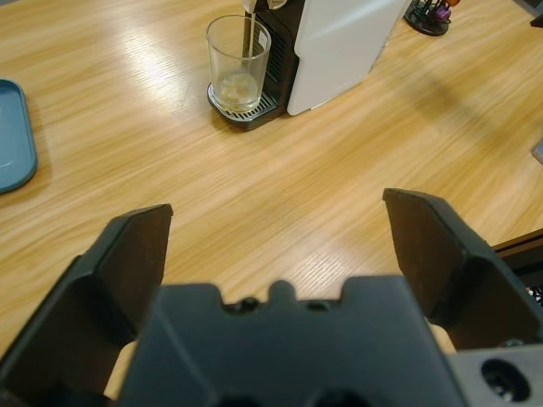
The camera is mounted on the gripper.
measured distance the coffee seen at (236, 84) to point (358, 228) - 0.236 m
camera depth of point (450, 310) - 0.081 m
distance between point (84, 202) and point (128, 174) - 0.057 m
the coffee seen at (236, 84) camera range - 0.341 m
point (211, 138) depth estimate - 0.388 m
